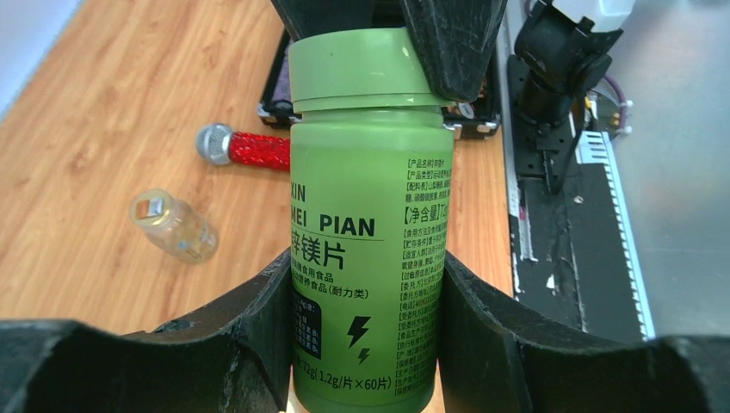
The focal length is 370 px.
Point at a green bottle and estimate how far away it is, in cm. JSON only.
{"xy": [371, 138], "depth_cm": 9.0}
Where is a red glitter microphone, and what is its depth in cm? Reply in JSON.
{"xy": [226, 146], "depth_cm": 44.1}
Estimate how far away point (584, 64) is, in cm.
35.4
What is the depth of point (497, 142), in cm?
46.9
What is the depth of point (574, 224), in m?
0.411
